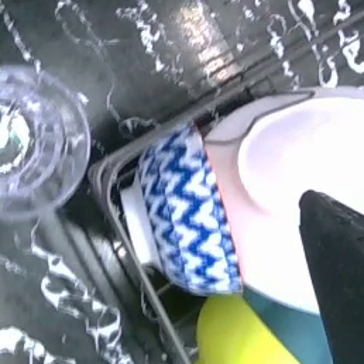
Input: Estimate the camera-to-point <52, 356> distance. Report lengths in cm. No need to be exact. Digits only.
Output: 41
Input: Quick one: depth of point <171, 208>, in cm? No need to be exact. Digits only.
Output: 32
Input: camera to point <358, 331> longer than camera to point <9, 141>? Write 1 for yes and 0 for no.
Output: 0
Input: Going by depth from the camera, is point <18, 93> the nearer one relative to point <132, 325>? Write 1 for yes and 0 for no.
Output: 1
